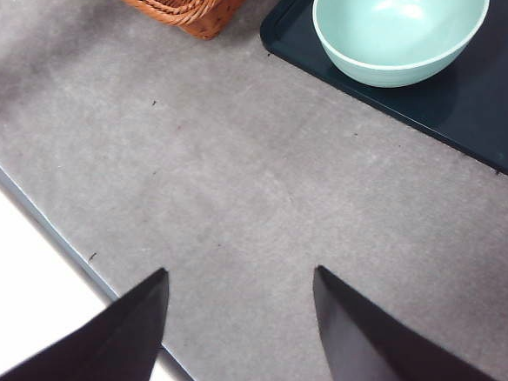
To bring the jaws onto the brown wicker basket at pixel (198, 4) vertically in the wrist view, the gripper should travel 3.7 inches up.
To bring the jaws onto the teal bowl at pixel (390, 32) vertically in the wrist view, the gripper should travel 2.9 inches up.
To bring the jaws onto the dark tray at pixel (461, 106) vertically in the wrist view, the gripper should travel 0.8 inches up.
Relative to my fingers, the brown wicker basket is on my left.
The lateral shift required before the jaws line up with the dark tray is 6.7 inches right.
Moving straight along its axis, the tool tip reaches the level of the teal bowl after 10.3 inches.
